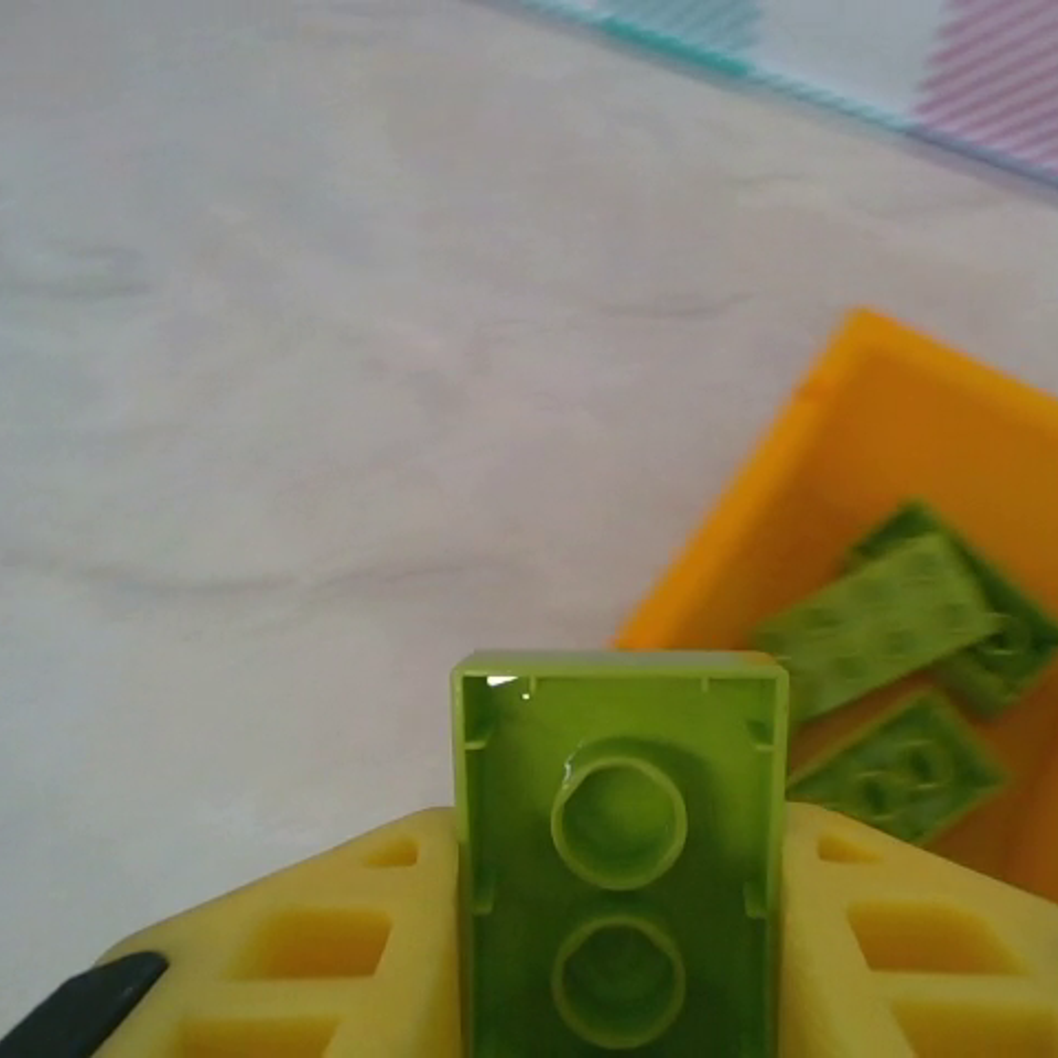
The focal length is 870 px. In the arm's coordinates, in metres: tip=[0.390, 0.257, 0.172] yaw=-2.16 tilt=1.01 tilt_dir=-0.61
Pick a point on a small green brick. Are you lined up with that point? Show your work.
Small green brick: at (915, 770)
Spot straight below the gripper: (618, 858)
Gap right in the image ~ 0.084 m
Gap up in the image ~ 0.047 m
Image right, in the arm's axes = (cos(yaw), sin(yaw)) = (cos(-2.16), sin(-2.16)) = (-0.556, -0.831)
Image up, in the arm's axes = (-sin(yaw), cos(yaw)) = (0.831, -0.556)
Move = gap right * image right + gap up * image up = 0.084 * (-0.556, -0.831) + 0.047 * (0.831, -0.556) = (-0.008, -0.096) m
New position = tip + move = (0.390, 0.257) + (-0.008, -0.096) = (0.382, 0.161) m
Distance to move = sqrt((-0.008)**2 + (-0.096)**2) = 0.096 m
Lined up (within 0.02 m)? 0.096 >= 0.02, so no
